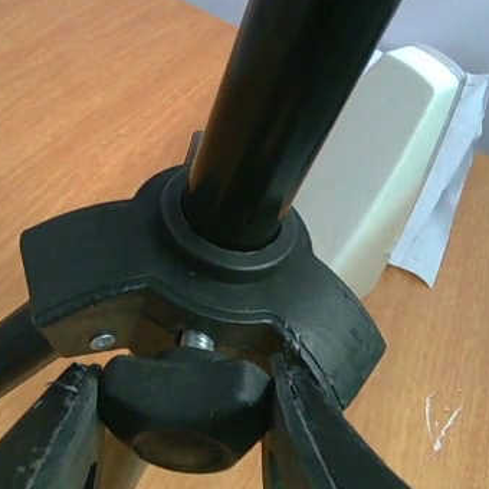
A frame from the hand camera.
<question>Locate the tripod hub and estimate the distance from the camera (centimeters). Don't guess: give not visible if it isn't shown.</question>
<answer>(143, 273), 10 centimeters</answer>
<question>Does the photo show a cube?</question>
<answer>no</answer>
